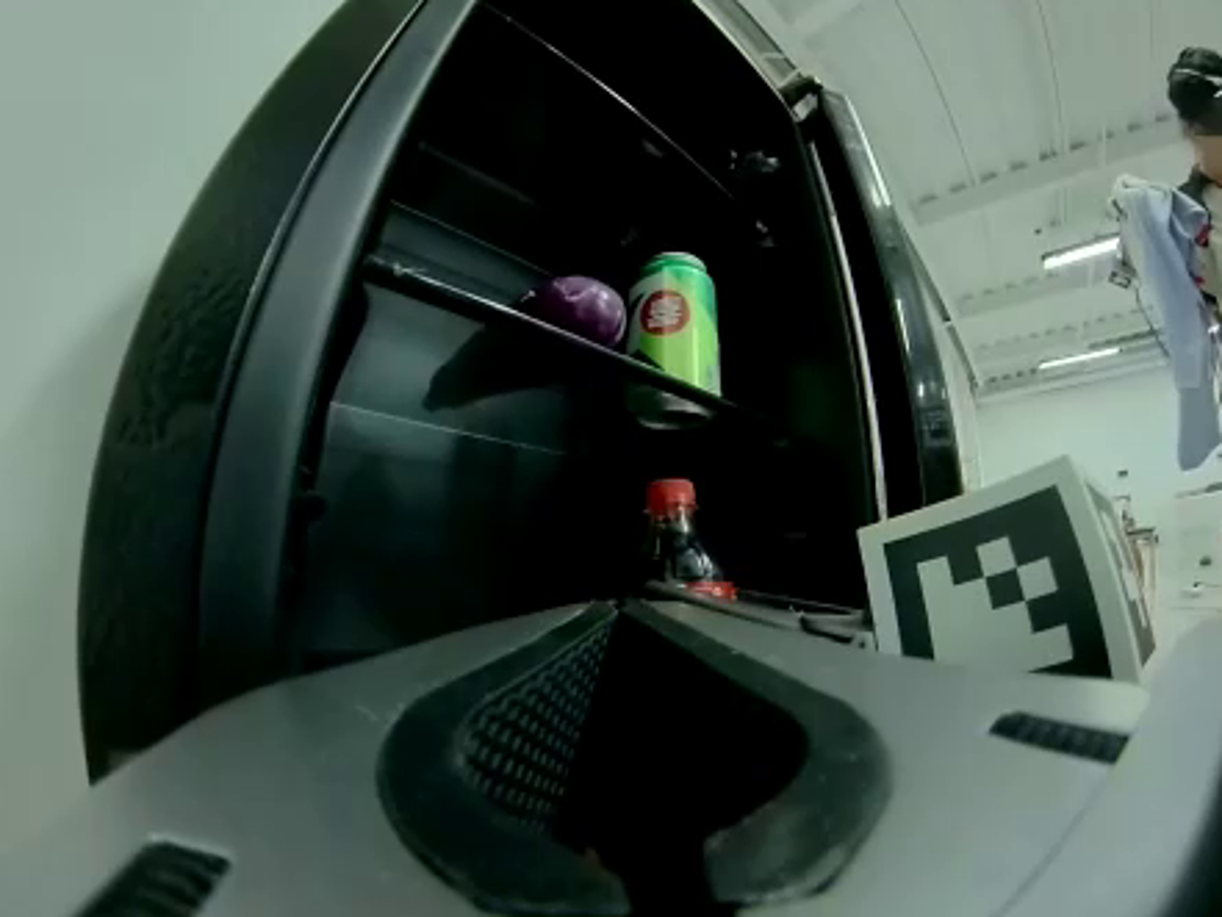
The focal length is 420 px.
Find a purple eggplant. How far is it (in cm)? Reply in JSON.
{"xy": [580, 306], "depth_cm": 18.4}
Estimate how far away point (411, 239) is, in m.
0.395
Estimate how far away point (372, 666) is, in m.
0.067
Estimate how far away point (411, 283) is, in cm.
12.8
